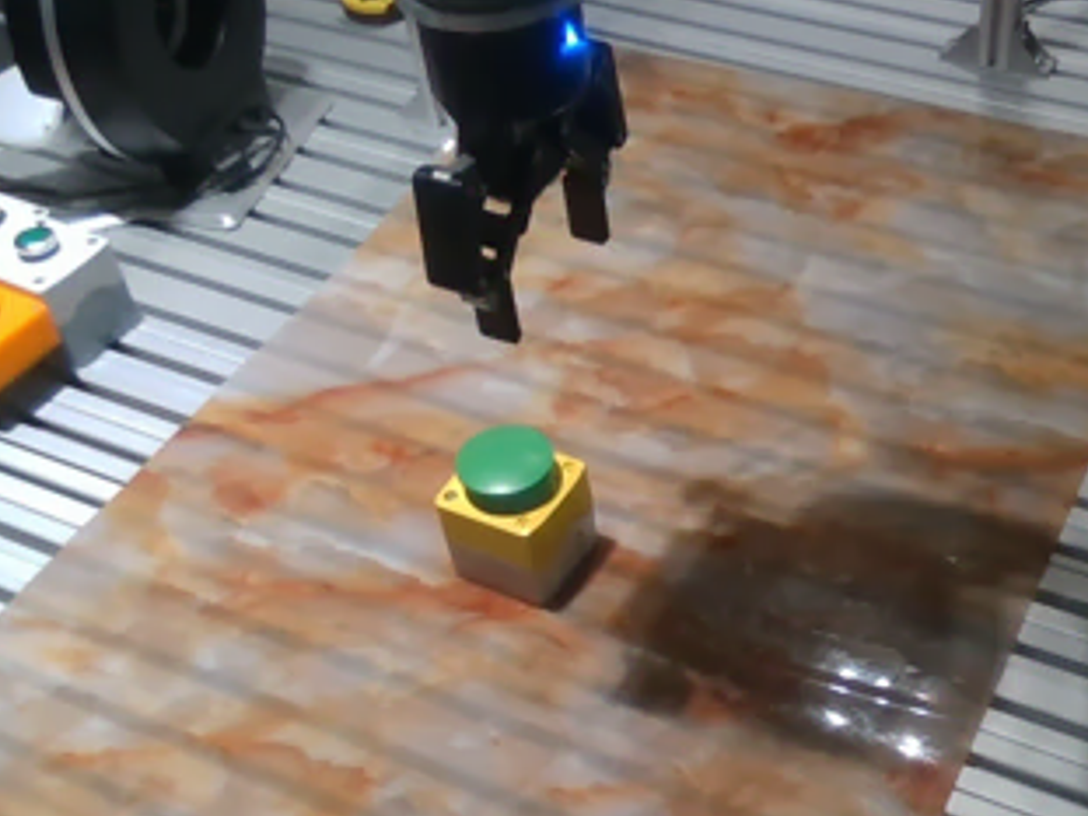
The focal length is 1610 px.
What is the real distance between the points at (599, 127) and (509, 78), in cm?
12.7
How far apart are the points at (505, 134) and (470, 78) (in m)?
0.03
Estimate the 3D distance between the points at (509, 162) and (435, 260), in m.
0.06
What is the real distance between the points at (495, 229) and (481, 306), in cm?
3.9
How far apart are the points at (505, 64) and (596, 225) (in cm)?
15.2
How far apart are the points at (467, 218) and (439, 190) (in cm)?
1.7
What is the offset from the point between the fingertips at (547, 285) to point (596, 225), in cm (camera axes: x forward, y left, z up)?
1.6, -2.3, 3.4
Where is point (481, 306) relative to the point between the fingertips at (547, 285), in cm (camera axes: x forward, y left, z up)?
-5.2, 2.5, -2.1
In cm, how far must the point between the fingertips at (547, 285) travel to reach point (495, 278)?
7.2
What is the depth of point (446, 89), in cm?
70.8
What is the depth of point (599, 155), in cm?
80.2
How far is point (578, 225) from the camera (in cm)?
84.2
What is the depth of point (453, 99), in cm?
71.0
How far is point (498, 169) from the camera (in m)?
0.73
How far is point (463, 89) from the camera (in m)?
0.70
